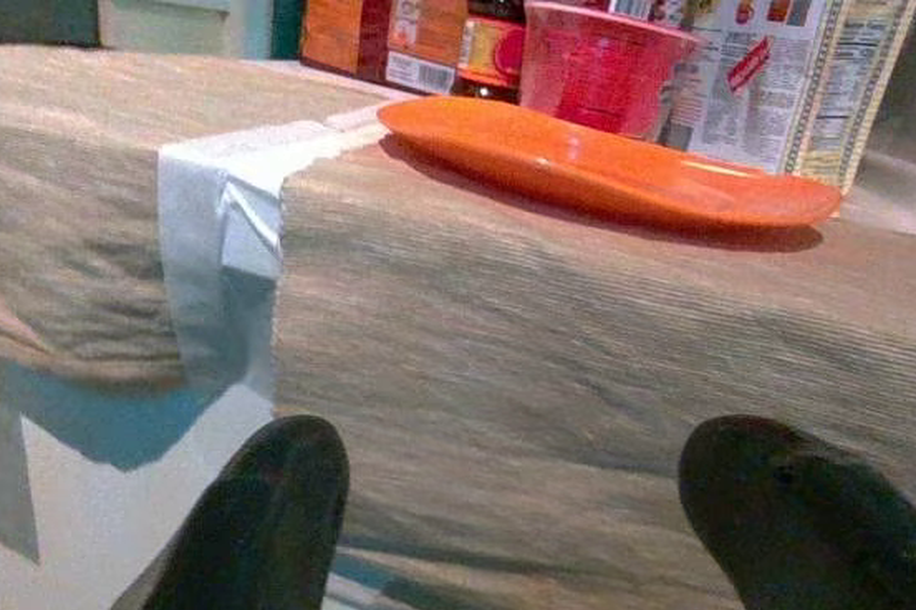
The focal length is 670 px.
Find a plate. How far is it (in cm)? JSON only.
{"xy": [655, 194], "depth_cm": 24.2}
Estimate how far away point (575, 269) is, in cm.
21.1
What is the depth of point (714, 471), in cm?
9.5
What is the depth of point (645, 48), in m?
0.435
